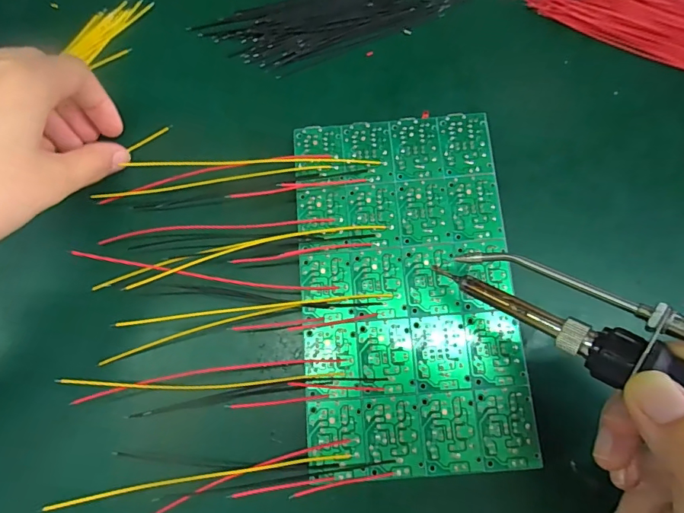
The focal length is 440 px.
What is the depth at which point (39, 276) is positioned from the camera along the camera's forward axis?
23.1 centimetres

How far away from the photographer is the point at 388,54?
0.850 ft

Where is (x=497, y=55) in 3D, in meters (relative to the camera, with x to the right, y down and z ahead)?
(0.091, -0.119, 0.257)

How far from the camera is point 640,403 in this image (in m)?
0.132

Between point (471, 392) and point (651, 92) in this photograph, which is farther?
point (651, 92)

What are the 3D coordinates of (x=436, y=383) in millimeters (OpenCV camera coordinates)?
(44, 59, 201)

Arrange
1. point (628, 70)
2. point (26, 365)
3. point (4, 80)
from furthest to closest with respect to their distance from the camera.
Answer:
point (628, 70), point (26, 365), point (4, 80)

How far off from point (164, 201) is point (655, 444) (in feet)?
0.767

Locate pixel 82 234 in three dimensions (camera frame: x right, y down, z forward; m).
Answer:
(-0.139, -0.012, 0.234)

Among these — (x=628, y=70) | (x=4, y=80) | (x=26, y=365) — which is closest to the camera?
(x=4, y=80)

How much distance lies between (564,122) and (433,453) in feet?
0.626

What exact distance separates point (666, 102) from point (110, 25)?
1.091ft

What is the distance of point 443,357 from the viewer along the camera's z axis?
20.4 centimetres

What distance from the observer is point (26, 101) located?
0.178m

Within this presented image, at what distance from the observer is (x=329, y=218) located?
0.729ft

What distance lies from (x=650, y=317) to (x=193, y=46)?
0.272 meters

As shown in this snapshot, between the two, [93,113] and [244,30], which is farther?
[244,30]

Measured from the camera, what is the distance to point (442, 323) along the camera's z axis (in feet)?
0.683

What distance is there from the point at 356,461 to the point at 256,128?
18.4cm

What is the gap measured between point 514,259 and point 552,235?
72mm

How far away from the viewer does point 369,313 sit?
0.210 meters

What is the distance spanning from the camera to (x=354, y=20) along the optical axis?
265 millimetres

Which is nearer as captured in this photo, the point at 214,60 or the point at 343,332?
the point at 343,332
